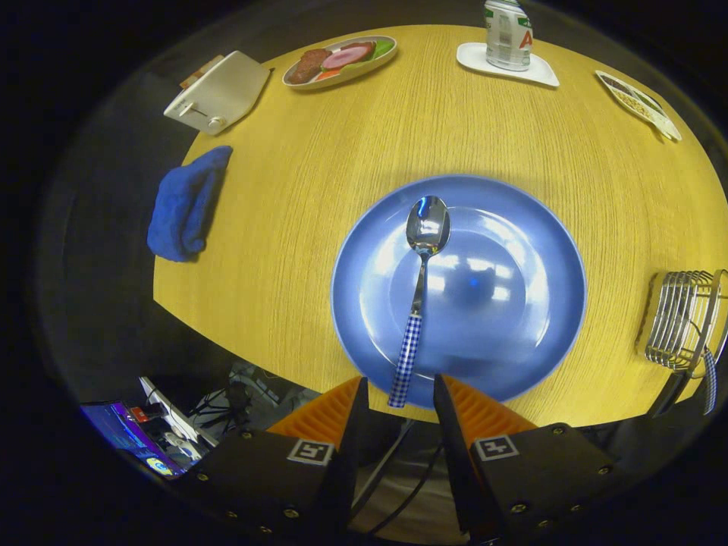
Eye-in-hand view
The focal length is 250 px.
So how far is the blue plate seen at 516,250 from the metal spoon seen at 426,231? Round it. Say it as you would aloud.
eight centimetres

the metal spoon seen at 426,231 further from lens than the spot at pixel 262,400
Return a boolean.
false

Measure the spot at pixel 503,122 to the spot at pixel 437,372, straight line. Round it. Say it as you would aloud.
thirty centimetres

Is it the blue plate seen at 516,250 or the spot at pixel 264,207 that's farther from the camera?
the spot at pixel 264,207

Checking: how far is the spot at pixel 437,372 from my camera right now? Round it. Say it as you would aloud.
nineteen centimetres

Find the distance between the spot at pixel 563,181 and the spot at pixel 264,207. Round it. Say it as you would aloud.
thirty-three centimetres

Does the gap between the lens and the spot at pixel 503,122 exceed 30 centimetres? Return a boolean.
false

